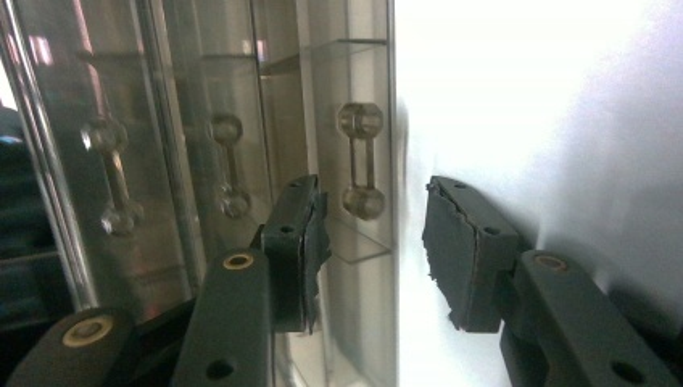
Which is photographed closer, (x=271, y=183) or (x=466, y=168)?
(x=466, y=168)

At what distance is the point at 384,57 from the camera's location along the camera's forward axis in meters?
0.102

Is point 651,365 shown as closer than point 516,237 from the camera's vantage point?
Yes

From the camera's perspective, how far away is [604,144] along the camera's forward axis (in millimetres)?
63

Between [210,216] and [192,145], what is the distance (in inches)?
1.01

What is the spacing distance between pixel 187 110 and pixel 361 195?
0.064 meters

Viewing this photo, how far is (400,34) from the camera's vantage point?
0.343 ft

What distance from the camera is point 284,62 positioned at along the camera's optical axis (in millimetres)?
124

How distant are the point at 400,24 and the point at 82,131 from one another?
3.91 inches

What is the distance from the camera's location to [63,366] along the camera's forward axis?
4.6 cm

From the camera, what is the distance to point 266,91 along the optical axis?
123mm

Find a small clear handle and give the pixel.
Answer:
(360, 162)

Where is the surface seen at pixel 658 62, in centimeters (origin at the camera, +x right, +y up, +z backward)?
(5.0, 2.0, -5.4)

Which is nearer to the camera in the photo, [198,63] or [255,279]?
[255,279]

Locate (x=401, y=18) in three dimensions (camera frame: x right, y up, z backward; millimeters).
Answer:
(18, 52, -103)

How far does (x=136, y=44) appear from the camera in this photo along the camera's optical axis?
0.341 ft

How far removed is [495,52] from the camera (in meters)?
0.078
